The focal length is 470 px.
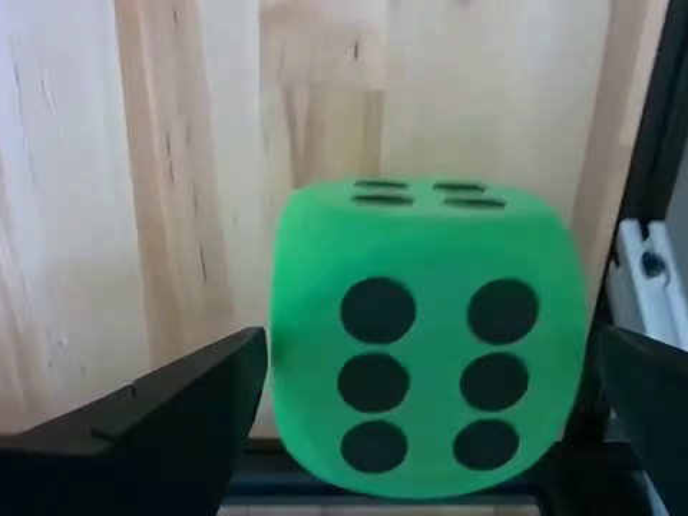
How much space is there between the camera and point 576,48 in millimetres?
156

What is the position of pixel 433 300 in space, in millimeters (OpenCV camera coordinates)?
(20, 10, 103)

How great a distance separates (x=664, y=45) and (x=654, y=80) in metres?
0.01

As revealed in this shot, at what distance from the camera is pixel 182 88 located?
0.544 ft

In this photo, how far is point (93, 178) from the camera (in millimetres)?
177

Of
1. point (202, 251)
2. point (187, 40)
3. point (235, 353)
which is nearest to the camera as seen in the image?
point (235, 353)

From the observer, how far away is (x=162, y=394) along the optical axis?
7.3 centimetres

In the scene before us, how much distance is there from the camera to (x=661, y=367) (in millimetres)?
80

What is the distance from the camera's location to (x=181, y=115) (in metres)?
0.17

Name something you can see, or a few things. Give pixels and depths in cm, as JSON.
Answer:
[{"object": "green die", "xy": [426, 364], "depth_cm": 10.7}]

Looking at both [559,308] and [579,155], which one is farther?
[579,155]

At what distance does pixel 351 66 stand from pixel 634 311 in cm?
14.2

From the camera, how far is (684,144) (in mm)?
165

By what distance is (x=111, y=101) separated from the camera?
0.552 feet

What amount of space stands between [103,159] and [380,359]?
129 mm

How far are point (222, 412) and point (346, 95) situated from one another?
0.12m

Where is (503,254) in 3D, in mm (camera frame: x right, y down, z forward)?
(35, -1, 98)

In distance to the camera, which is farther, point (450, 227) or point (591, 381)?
point (591, 381)
